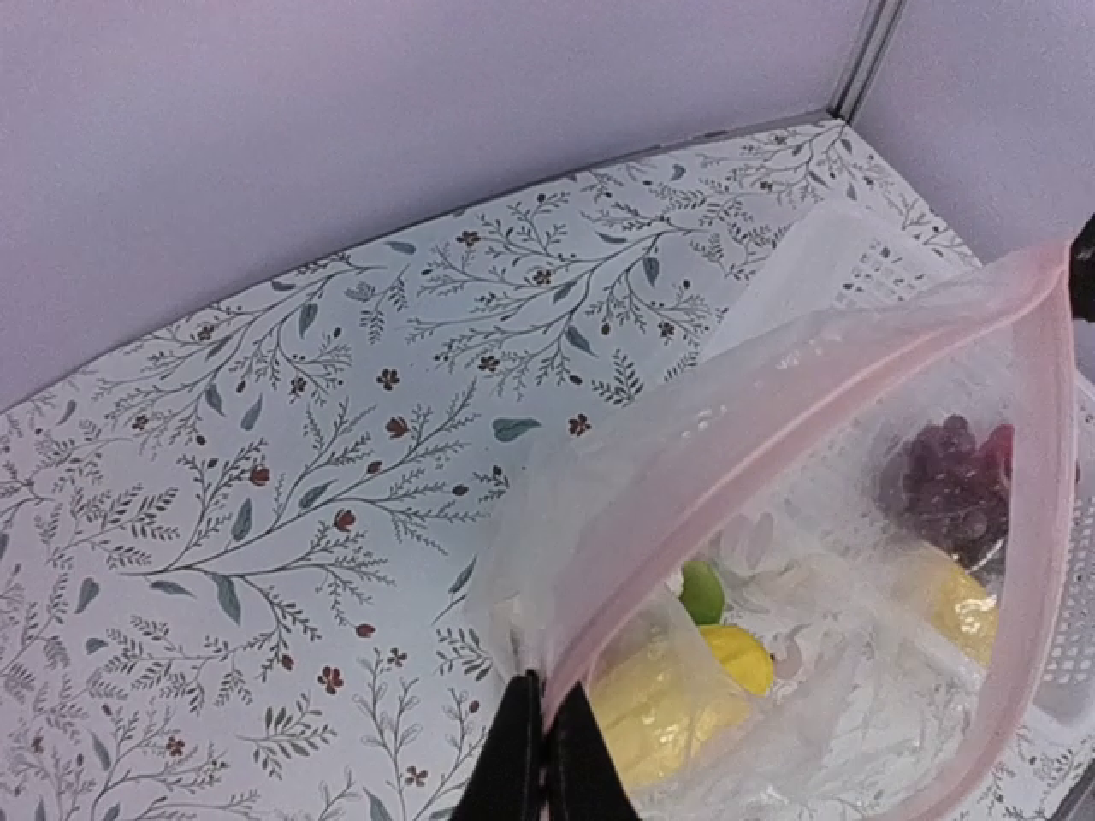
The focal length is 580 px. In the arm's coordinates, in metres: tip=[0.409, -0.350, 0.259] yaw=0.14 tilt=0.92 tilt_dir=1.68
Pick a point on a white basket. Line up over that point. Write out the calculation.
White basket: at (861, 260)
Where the gripper would land: (525, 687)
Offset right in the image ≈ 0.248 m
Offset up in the image ≈ 0.277 m
Image right, in the arm's axes = (cos(yaw), sin(yaw)) = (cos(0.14), sin(0.14)) = (0.990, 0.140)
Image up, in the arm's axes = (-sin(yaw), cos(yaw)) = (-0.140, 0.990)
Move = offset right × image right + offset up × image up = 0.248 × (0.990, 0.140) + 0.277 × (-0.140, 0.990) = (0.207, 0.309) m
New position = tip + move = (0.409, -0.350) + (0.207, 0.309) = (0.616, -0.041) m
Distance to move = √(0.207² + 0.309²) = 0.372 m
Lined up to begin with (within 0.02 m)? 0.372 ≥ 0.02, so no
